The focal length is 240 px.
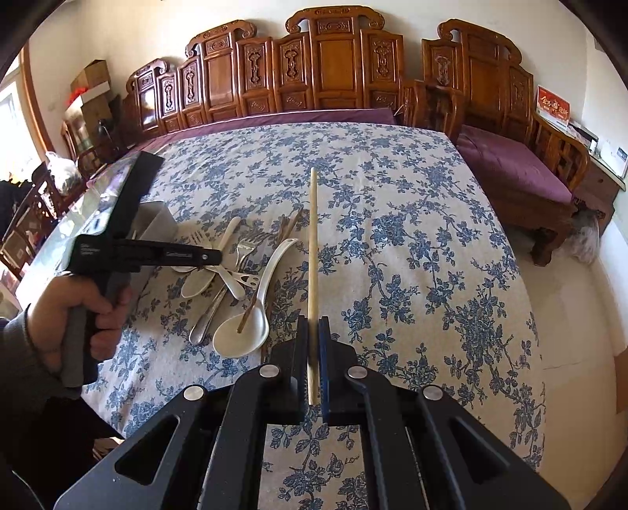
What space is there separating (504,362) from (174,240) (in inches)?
18.80

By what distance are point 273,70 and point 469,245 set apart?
1.35 meters

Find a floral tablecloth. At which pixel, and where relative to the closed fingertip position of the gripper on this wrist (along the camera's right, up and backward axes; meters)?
[412, 235], offset (0.133, 0.075, -0.173)

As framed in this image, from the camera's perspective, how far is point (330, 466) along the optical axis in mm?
147

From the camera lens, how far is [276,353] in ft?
0.30

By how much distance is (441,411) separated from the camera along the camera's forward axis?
5.6 centimetres

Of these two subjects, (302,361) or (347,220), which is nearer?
(302,361)

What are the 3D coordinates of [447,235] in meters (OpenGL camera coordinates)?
(0.187, 0.041, -0.296)

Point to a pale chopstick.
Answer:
[313,251]

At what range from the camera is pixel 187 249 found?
0.19 metres

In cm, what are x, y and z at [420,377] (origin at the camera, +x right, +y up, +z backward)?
(9.9, -10.3, -18.9)

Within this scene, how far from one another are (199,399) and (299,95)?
4.616 feet

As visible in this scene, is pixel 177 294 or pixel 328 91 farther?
pixel 328 91

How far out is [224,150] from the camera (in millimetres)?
565

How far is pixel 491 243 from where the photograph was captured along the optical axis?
27.9 centimetres

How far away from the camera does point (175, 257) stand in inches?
7.24

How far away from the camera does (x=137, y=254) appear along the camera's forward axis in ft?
0.50

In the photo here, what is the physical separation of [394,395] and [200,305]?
0.25 metres

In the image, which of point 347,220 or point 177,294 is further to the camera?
point 347,220
